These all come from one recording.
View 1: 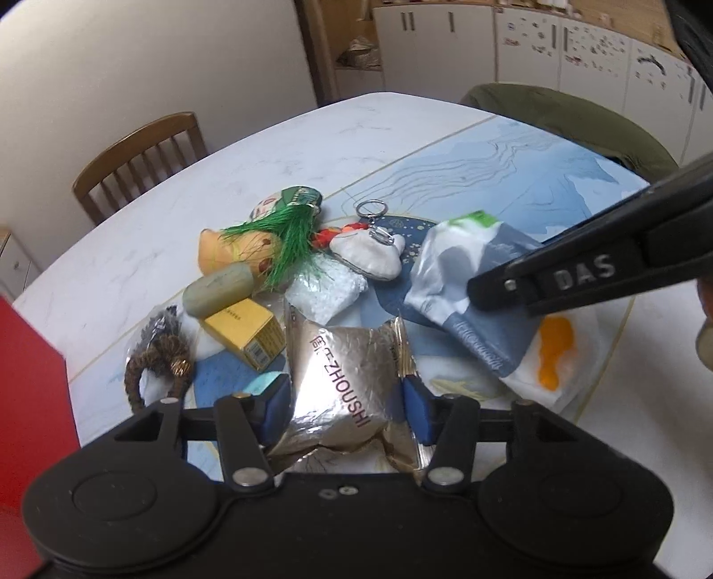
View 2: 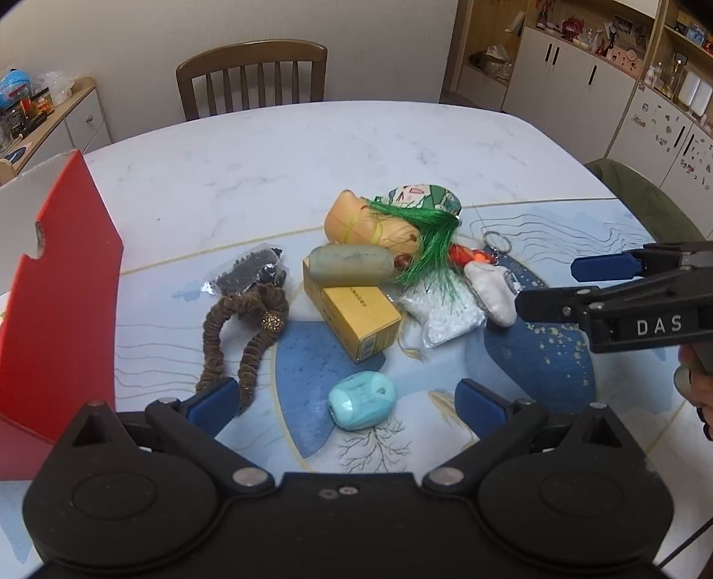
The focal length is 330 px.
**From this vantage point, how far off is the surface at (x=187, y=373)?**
about 192 mm

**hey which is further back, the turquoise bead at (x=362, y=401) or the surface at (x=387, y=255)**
the surface at (x=387, y=255)

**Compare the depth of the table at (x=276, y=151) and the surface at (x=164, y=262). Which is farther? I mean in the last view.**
the table at (x=276, y=151)

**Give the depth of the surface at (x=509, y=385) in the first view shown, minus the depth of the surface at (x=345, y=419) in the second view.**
-24 mm

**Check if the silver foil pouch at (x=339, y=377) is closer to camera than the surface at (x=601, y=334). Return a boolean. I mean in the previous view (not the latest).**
true

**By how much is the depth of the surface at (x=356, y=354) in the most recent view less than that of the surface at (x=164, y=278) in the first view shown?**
93 mm

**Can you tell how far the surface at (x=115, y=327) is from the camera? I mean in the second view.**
about 206 mm

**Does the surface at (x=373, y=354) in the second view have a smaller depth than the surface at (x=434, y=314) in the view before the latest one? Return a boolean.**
false

